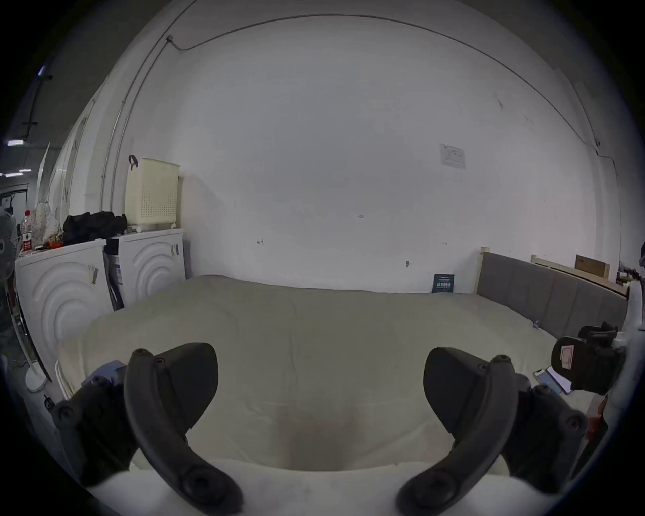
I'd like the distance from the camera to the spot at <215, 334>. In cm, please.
55.0 cm.

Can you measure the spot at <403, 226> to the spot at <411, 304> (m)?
0.491 m.

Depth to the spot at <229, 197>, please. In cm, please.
116.2 cm.

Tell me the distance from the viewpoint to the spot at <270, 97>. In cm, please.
100.6 cm.

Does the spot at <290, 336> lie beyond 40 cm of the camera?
Yes.

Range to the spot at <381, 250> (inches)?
45.7 in.

